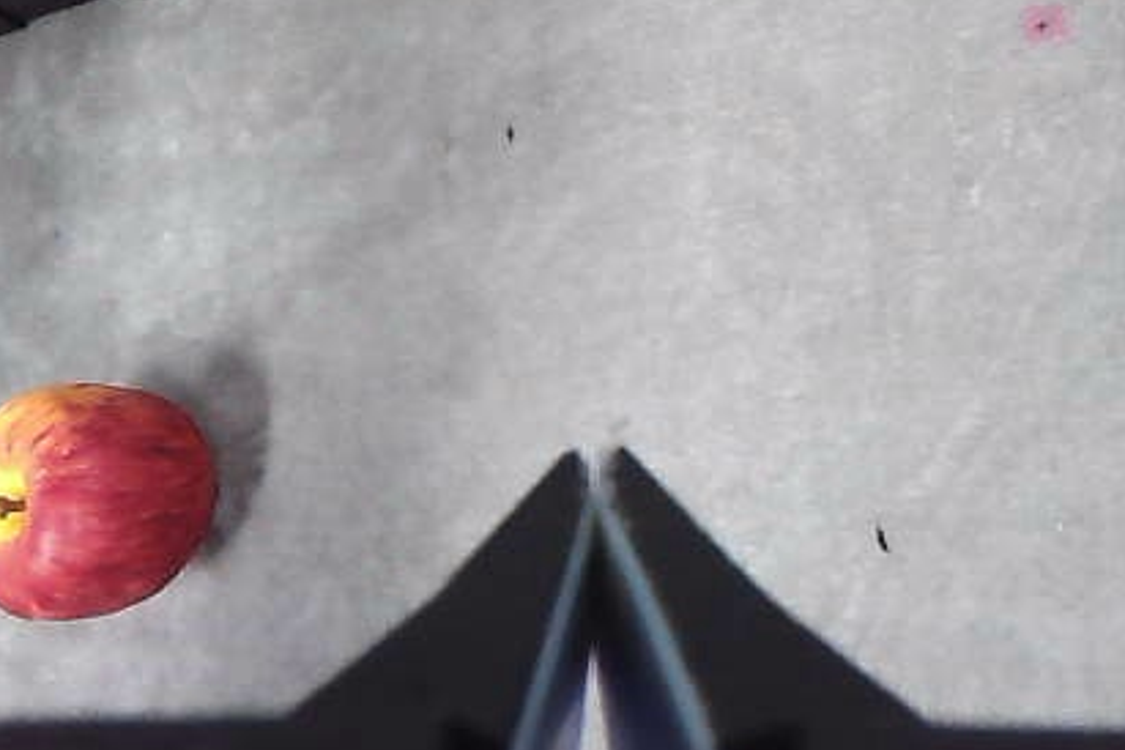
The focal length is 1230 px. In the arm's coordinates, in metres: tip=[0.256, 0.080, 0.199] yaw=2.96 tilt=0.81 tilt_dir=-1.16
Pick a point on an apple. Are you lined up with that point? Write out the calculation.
Apple: pixel (91, 477)
Going straight down, the gripper lands at: (1000, 545)
Error right in the image ≈ -0.256 m
Error up in the image ≈ 0.019 m
Image right, in the arm's axes = (cos(yaw), sin(yaw)) = (cos(2.96), sin(2.96)) = (-0.984, 0.181)
Image up, in the arm's axes = (-sin(yaw), cos(yaw)) = (-0.181, -0.984)
Move = error right × image right + error up × image up = -0.256 × (-0.984, 0.181) + 0.019 × (-0.181, -0.984) = (0.248, -0.065) m
New position = tip + move = (0.256, 0.080) + (0.248, -0.065) = (0.504, 0.015) m
Distance to move = √(0.248² + (-0.065)²) = 0.256 m
Lined up (within 0.02 m)? 0.256 ≥ 0.02, so no
